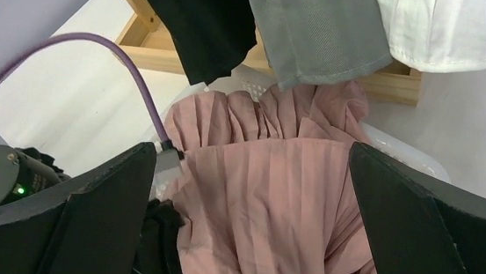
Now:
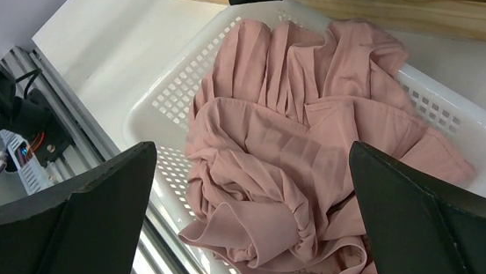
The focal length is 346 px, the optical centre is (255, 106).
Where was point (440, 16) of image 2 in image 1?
[365, 85]
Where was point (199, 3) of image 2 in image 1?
[154, 73]
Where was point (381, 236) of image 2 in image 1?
on the gripper
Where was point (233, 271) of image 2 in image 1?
out of view
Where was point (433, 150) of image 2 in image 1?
hidden
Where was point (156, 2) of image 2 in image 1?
[112, 71]
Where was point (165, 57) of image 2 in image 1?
[123, 125]
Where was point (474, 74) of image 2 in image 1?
[396, 131]
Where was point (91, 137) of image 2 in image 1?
hidden
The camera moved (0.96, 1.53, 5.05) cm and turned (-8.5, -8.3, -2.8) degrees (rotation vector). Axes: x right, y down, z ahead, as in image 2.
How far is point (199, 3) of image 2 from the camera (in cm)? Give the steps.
Same point in image 1: (154, 73)
Lens distortion: small
Corrected for the turn = (154, 73) rotated by (8.5, 8.3, 2.8) degrees = (208, 18)
Shift in y = 18 - 3 = 15 px
Pixels from centre = 18 - 106 = -88 px
Depth = (focal length * move down - pixels from centre * move ahead) / shift = (346 * 1.53 - (-88) * 5.05) / 15 = (529.38 - (-444.4)) / 15 = 973.78 / 15 = 64.9 cm
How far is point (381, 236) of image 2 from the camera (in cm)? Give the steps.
Same point in image 1: it moves with the camera, so can't triangulate
Depth by eye: about 11.4 cm
